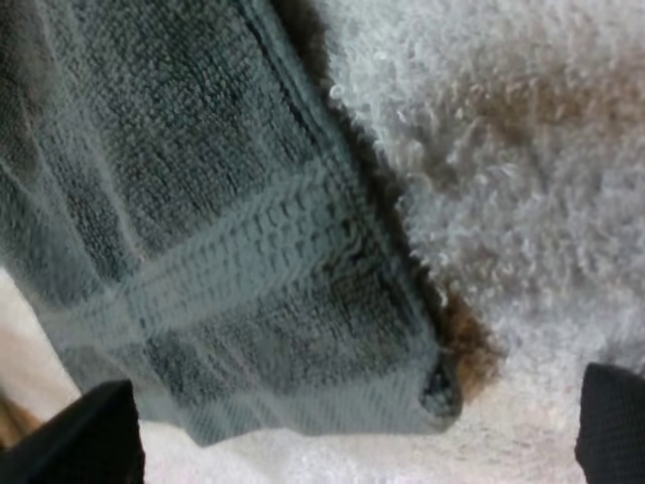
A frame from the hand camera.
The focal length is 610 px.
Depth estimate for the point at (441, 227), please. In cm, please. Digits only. 13.7
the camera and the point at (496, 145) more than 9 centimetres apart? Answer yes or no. yes
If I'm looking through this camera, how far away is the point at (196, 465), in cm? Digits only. 32.3
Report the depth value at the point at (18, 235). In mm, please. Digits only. 324
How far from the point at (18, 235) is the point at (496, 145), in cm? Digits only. 28.3
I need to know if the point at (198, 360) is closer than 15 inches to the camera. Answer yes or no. yes
